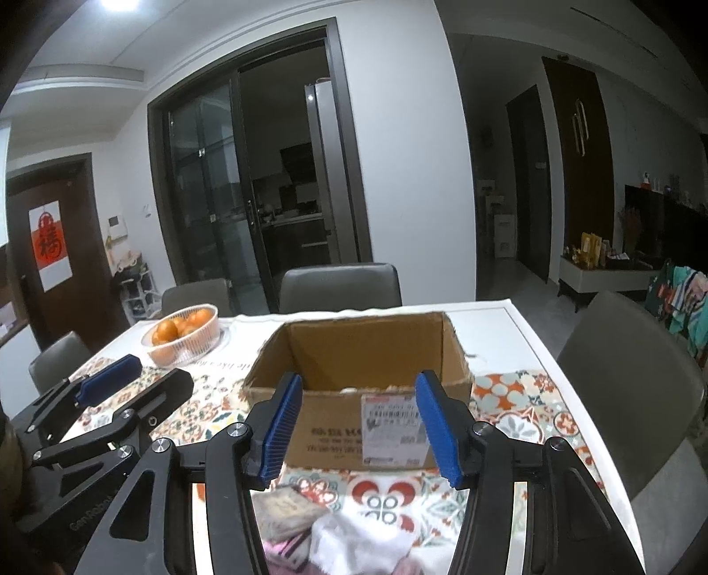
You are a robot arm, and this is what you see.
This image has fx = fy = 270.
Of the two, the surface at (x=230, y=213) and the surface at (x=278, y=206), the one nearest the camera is the surface at (x=230, y=213).
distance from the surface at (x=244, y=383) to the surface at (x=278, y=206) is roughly 3.92 m
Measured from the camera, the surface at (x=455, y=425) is 0.08 m away.
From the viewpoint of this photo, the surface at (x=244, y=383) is 0.27 m away.
